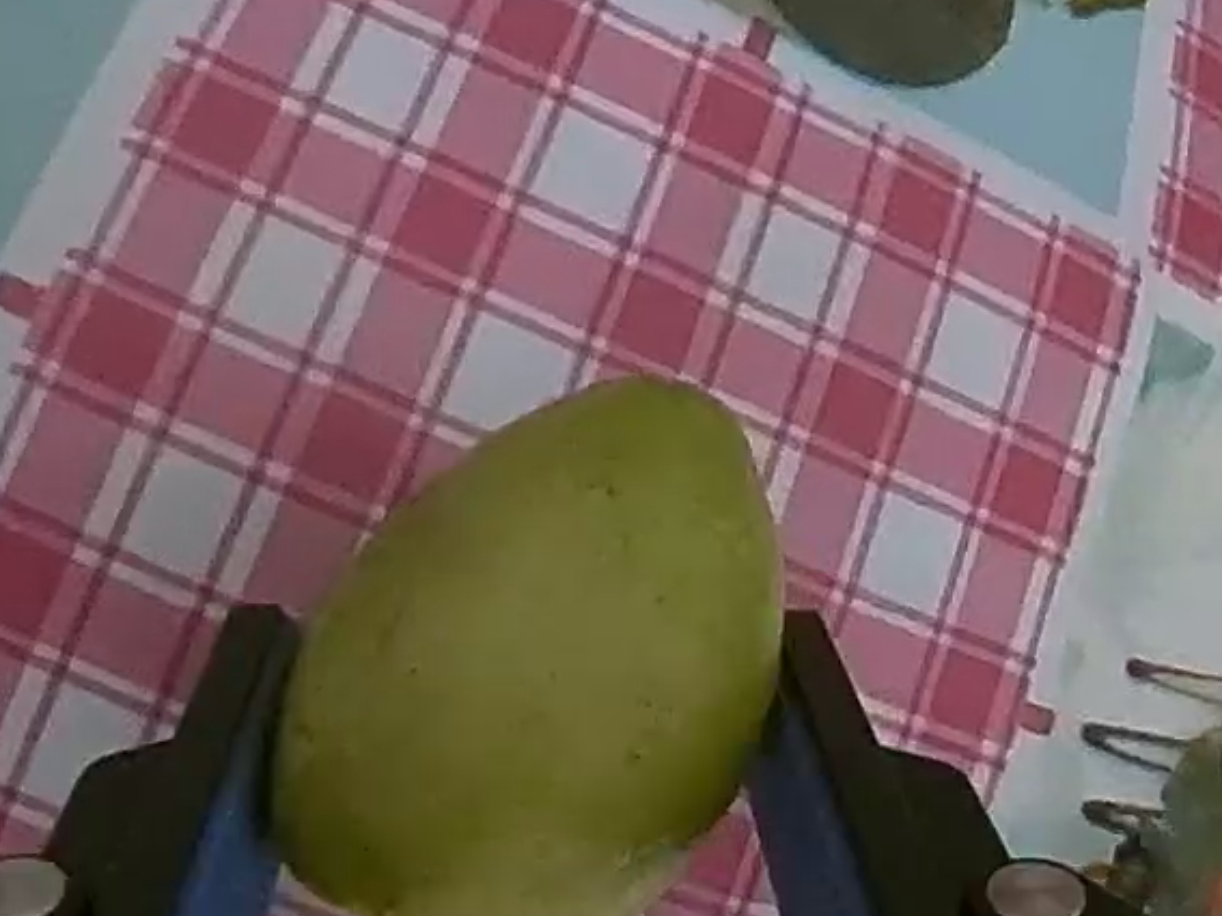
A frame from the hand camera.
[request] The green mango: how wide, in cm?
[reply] 3.5 cm.
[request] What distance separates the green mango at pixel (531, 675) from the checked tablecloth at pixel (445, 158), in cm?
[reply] 6.7 cm.
